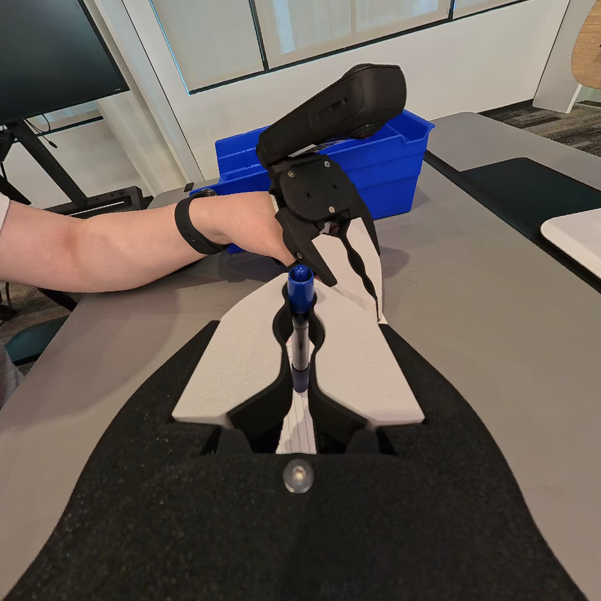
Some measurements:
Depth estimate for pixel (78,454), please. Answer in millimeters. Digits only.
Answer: 210
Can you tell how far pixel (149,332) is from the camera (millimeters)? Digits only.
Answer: 295
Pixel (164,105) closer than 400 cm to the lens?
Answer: yes
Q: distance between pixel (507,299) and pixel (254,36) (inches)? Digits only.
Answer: 111.6
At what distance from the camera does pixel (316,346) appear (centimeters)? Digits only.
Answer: 10.0
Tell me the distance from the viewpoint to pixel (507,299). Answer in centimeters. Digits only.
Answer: 22.6
